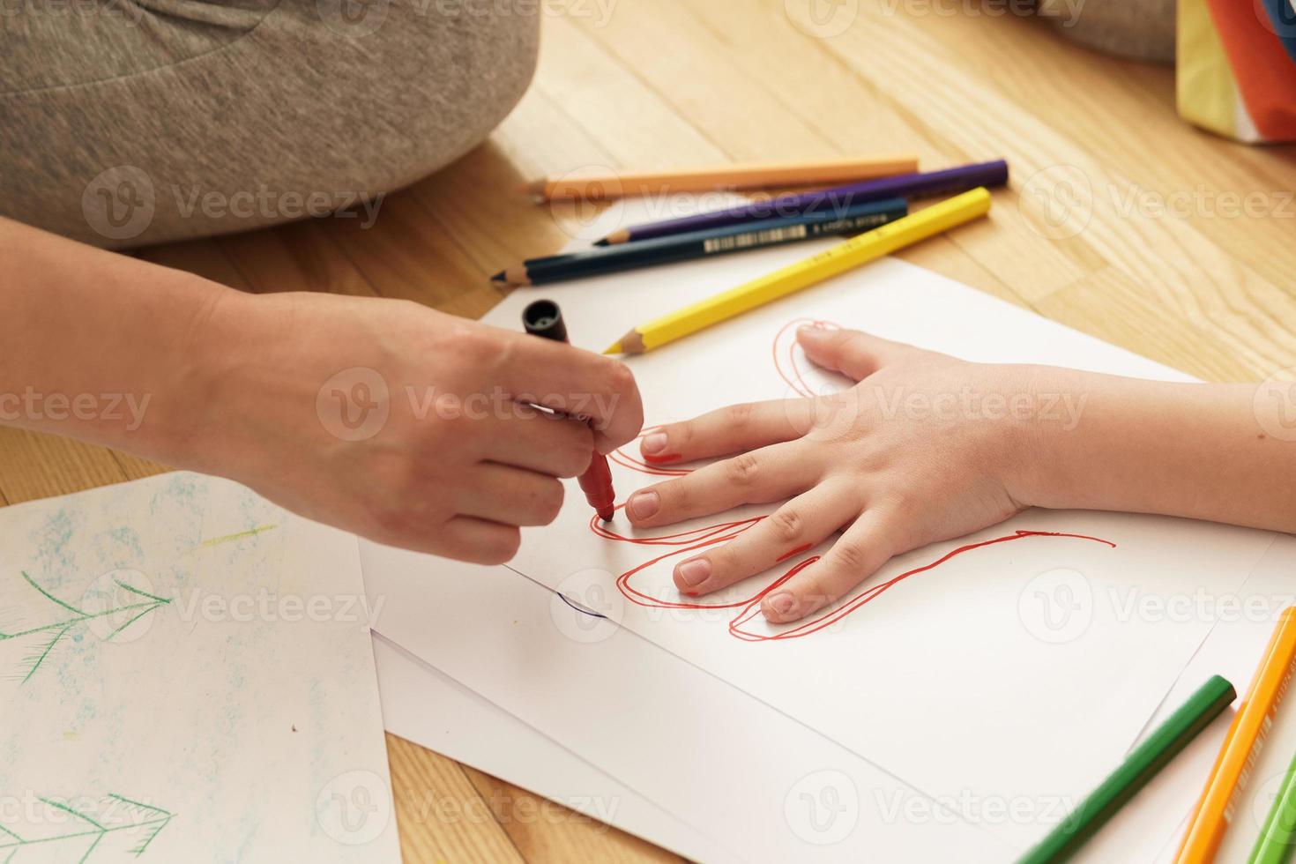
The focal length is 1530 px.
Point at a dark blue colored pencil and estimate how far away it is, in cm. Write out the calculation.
Position in the image: (705, 245)
Edges: (495, 280), (907, 210)
Size in pixels = √((907 − 495)² + (280 − 210)²) = 418 px
True size ≈ 16.8 cm
Distance = focal length × true size / size in pixels = 1530 × 16.8 / 418 = 61.5 cm
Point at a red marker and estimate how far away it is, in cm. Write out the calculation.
Position in the image: (598, 469)
Edges: (538, 301), (608, 521)
Size in pixels = √((608 − 538)² + (521 − 301)²) = 231 px
True size ≈ 7.7 cm
Distance = focal length × true size / size in pixels = 1530 × 7.7 / 231 = 51.0 cm
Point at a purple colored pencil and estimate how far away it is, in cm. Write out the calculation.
Position in the image: (824, 198)
Edges: (599, 242), (1007, 167)
Size in pixels = √((1007 − 599)² + (242 − 167)²) = 415 px
True size ≈ 17.1 cm
Distance = focal length × true size / size in pixels = 1530 × 17.1 / 415 = 63.0 cm
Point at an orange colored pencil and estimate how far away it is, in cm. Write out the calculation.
Position in the image: (717, 176)
Edges: (523, 188), (915, 165)
Size in pixels = √((915 − 523)² + (188 − 165)²) = 393 px
True size ≈ 16.6 cm
Distance = focal length × true size / size in pixels = 1530 × 16.6 / 393 = 64.6 cm
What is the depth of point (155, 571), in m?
0.542
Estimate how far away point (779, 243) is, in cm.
62.1
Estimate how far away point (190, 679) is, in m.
0.518
